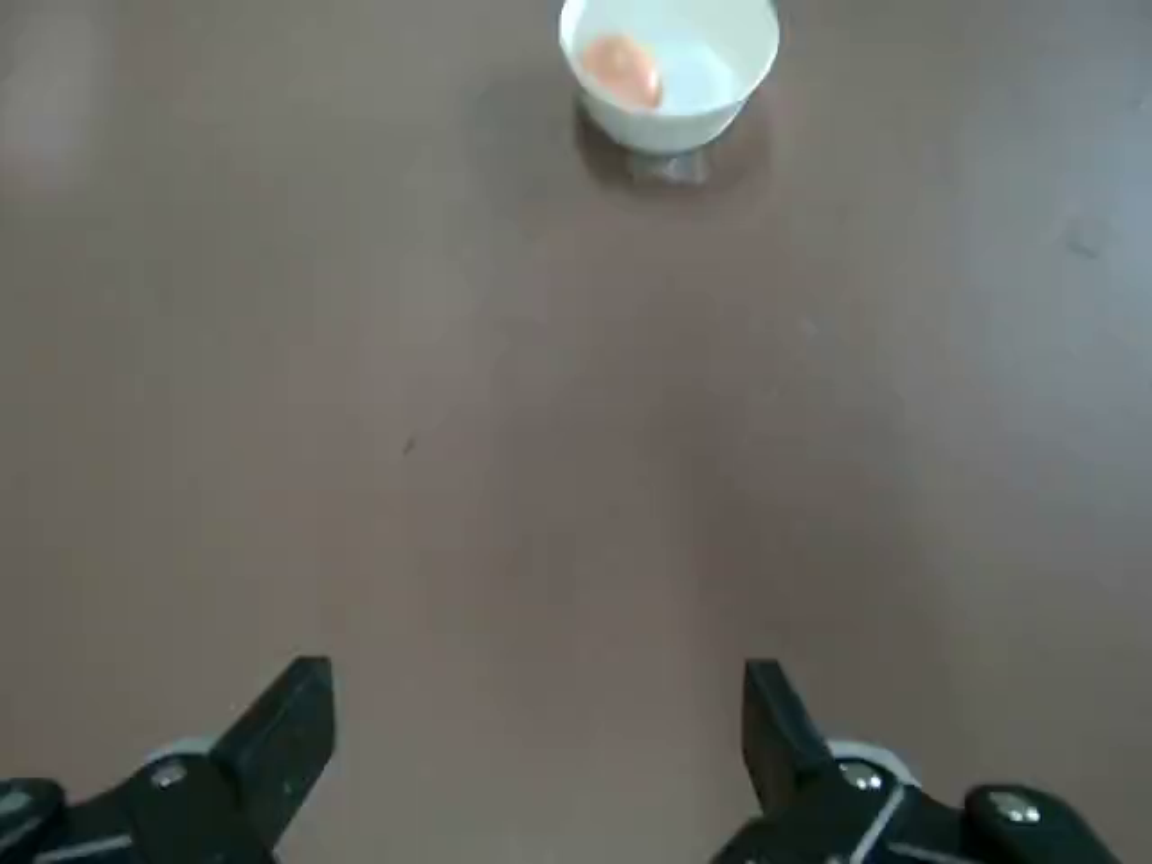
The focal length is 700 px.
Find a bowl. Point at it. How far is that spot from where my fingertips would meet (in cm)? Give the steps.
Where the fingertips would meet: pixel (542, 668), depth ~ 15.6 cm
Bowl: pixel (670, 72), depth ~ 40.6 cm
Forward = object depth - fingertip depth = 40.6 - 15.6 = 25.0 cm
Right of the fingertips ~ 6.2 cm
Down from the fingertips ~ -26.7 cm
Straight-line distance = sqrt(forward**2 + right**2 + down**2) = sqrt(25.0**2 + 6.2**2 + (-26.7)**2) = 37.1 cm
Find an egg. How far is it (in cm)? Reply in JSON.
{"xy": [625, 69], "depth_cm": 38.5}
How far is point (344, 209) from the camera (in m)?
0.390
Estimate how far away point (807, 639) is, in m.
0.340
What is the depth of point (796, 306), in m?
0.383
